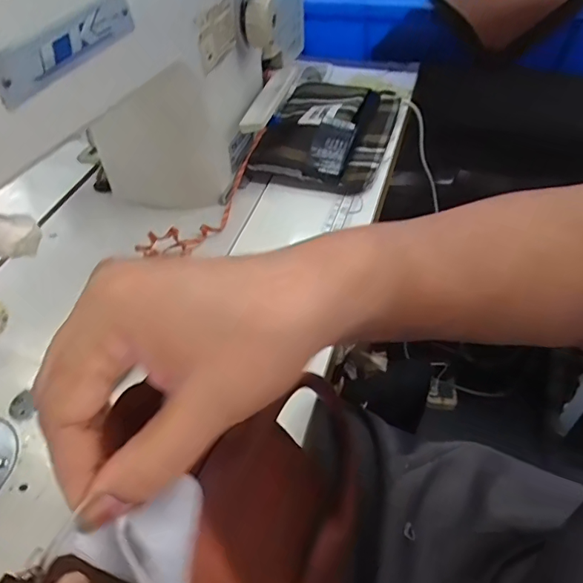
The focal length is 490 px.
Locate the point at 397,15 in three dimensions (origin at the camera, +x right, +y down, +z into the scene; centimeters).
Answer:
(14.0, -36.5, 64.6)

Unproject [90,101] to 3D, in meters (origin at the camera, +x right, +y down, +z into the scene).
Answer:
(-0.112, -0.105, 0.271)

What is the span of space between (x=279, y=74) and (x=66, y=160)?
240mm

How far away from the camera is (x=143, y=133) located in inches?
16.55

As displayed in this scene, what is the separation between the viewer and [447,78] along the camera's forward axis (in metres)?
0.752

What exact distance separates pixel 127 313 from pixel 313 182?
32.7 cm

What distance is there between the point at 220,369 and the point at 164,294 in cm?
3.2

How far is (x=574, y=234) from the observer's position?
9.93 inches

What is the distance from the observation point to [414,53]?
28.42 inches

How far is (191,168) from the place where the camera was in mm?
437

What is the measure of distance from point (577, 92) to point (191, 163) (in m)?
0.576

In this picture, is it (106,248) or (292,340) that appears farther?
(106,248)

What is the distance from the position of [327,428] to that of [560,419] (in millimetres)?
913

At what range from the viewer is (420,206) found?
1.193 m

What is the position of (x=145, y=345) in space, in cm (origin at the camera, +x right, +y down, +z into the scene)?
(-4.8, 1.7, 15.8)

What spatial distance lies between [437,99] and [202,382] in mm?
837

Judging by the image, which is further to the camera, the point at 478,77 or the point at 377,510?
the point at 478,77

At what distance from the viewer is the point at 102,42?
0.873 feet

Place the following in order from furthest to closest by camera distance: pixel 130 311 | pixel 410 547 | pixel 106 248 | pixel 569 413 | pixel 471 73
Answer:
pixel 569 413 → pixel 471 73 → pixel 106 248 → pixel 410 547 → pixel 130 311

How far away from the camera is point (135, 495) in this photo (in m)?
0.167

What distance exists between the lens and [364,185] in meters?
0.457

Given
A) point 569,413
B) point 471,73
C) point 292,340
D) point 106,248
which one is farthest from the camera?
point 569,413

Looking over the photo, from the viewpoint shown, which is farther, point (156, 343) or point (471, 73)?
point (471, 73)
